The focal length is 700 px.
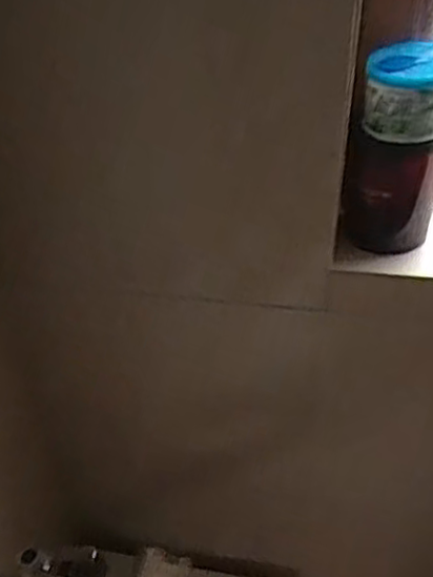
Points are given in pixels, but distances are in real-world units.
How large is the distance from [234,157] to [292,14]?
13.4cm

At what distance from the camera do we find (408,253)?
2.072 feet

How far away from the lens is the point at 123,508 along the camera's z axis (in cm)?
93.0

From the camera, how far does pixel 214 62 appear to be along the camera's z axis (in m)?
0.591

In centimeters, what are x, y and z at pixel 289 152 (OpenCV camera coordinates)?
(6.1, -11.3, 62.2)

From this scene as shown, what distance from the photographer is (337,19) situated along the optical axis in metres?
0.539

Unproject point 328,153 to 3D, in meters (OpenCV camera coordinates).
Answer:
(0.092, -0.109, 0.612)

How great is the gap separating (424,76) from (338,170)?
9.4 cm

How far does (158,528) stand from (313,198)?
1.797 ft

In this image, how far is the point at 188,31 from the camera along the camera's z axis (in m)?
0.582

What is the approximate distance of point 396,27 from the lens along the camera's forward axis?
0.648 m

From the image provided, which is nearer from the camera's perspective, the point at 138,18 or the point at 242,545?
the point at 138,18

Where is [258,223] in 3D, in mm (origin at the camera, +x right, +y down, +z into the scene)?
(37, -58, 657)

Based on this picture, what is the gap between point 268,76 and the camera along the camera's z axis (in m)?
0.590

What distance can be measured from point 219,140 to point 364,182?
0.129 m

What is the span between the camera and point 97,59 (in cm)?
61.2

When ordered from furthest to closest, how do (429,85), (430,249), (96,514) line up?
(96,514)
(430,249)
(429,85)

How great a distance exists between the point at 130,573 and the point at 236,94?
706 millimetres

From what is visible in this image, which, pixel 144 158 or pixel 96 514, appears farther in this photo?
pixel 96 514

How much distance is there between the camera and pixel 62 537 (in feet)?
3.238

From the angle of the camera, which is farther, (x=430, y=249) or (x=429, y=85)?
(x=430, y=249)

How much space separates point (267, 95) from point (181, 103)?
7.3cm

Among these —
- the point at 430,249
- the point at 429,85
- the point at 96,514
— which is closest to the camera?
the point at 429,85
